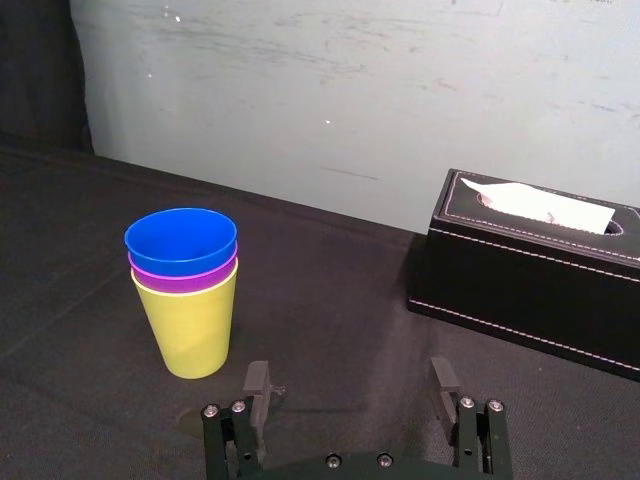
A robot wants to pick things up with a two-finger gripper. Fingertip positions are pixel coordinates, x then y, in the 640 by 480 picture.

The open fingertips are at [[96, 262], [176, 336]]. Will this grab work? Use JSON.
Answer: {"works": false, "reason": "slips"}

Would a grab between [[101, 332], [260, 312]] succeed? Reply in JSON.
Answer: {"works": false, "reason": "slips"}

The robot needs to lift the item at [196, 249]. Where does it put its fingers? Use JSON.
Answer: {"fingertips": [[112, 280], [253, 262]]}

